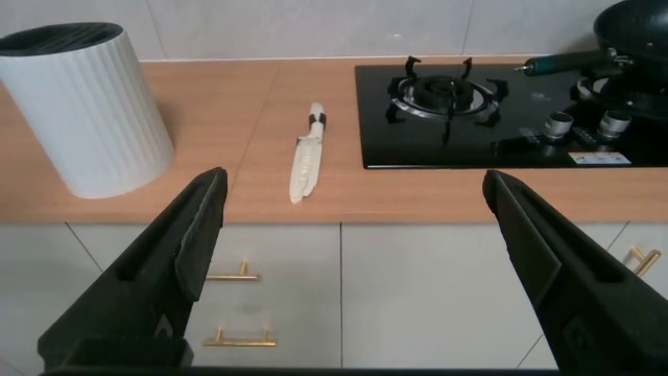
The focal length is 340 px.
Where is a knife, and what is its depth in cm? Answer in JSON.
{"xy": [306, 165], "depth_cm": 51.3}
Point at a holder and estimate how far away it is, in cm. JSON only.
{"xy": [88, 110], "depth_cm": 41.3}
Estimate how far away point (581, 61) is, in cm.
66.4
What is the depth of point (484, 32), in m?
0.906
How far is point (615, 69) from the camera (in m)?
0.657
